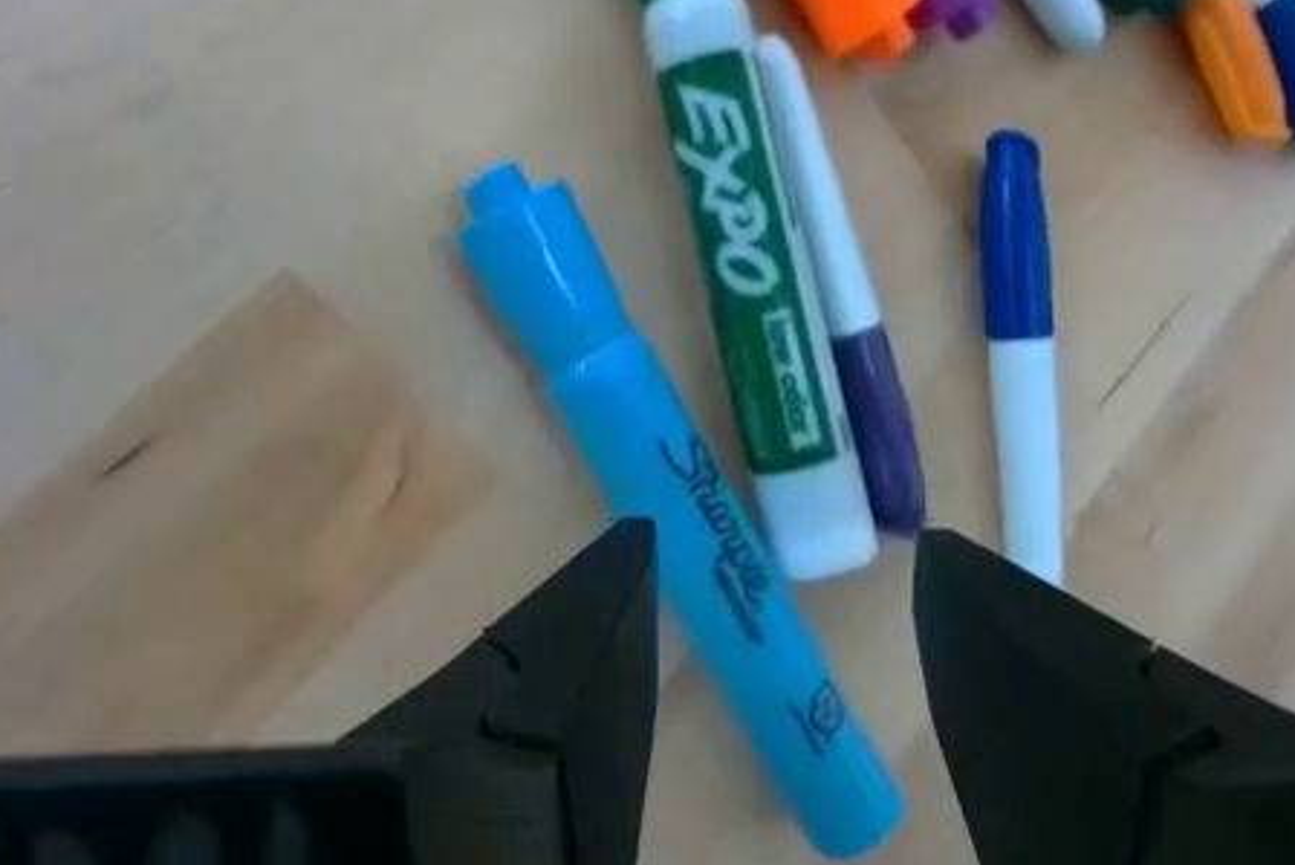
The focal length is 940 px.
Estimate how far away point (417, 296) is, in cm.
13.8
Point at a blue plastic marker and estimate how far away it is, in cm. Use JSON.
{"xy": [527, 247], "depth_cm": 12.9}
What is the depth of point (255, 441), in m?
0.13
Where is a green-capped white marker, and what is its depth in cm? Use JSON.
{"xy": [810, 554], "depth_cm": 14.7}
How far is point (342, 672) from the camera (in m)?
0.14
